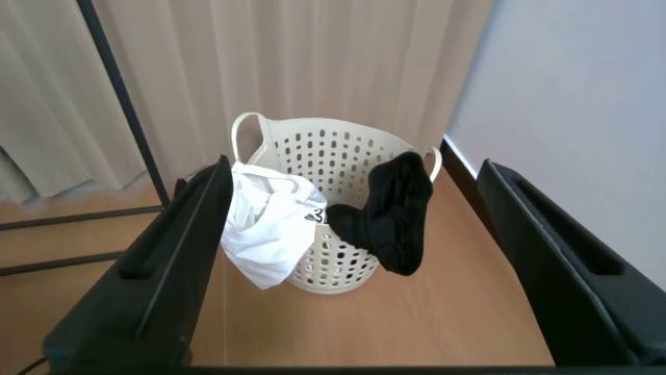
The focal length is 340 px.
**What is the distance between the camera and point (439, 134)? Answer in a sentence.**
The camera sees point (439, 134) at a depth of 1258 millimeters.

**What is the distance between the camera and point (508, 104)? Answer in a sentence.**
The camera sees point (508, 104) at a depth of 955 millimeters.

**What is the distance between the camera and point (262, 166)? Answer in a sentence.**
The camera sees point (262, 166) at a depth of 848 millimeters.

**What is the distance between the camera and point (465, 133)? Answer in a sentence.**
The camera sees point (465, 133) at a depth of 1159 millimeters.

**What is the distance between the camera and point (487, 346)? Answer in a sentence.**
The camera sees point (487, 346) at a depth of 822 millimeters.

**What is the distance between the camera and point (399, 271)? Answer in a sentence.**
The camera sees point (399, 271) at a depth of 593 millimeters.

